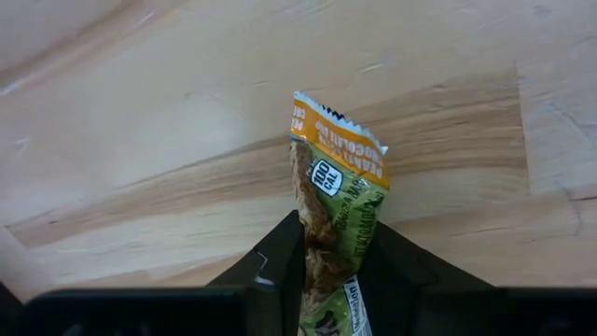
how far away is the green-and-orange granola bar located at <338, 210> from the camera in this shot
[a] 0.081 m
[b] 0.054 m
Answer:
a
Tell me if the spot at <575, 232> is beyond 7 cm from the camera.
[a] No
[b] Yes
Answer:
b
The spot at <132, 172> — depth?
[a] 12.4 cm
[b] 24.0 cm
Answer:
a
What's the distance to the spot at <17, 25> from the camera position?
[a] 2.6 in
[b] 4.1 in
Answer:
b
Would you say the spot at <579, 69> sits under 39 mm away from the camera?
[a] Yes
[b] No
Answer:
b
